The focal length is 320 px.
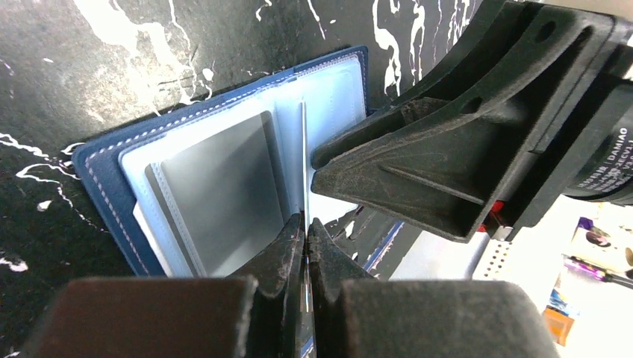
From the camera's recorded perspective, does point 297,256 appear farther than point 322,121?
No

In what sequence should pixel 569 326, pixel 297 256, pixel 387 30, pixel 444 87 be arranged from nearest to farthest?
pixel 297 256, pixel 444 87, pixel 387 30, pixel 569 326

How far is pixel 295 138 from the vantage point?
0.165m

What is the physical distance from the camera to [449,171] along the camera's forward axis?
0.147 metres

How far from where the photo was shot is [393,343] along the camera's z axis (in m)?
0.030

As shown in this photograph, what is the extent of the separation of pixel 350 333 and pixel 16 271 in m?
0.121

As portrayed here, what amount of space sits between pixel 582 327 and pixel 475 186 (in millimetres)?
2643

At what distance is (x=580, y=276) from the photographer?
2.246 meters

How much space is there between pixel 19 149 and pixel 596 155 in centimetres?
20.9

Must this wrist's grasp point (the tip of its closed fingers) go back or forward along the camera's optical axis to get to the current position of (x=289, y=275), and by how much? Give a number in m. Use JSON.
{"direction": "back", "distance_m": 0.071}

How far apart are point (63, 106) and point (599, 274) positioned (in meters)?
3.045

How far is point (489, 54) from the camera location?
0.152 meters

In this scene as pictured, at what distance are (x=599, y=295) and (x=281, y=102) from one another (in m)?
2.866

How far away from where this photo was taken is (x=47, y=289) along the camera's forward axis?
10.9 centimetres

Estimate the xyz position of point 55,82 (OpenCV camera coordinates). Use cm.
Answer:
(-7.6, -3.0, 9.5)

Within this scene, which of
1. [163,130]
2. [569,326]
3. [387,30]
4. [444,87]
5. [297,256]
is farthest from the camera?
[569,326]

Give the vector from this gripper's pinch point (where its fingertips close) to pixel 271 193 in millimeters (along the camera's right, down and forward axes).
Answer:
(-19, -12, 25)

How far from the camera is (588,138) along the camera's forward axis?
0.120 meters

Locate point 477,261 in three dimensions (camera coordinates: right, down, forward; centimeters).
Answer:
(36.4, 17.3, 70.0)

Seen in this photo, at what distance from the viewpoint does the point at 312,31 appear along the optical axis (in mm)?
162

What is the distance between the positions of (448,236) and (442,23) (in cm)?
19.3

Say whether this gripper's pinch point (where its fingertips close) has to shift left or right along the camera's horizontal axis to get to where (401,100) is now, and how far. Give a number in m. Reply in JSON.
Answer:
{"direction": "right", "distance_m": 0.050}

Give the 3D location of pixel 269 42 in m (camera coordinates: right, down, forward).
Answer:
(-0.019, -0.063, 0.145)

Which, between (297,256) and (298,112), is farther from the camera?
(298,112)

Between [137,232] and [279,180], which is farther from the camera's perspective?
[279,180]

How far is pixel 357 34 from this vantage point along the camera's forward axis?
0.188 metres

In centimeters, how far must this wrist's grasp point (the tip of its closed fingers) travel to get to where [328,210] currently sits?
5.0
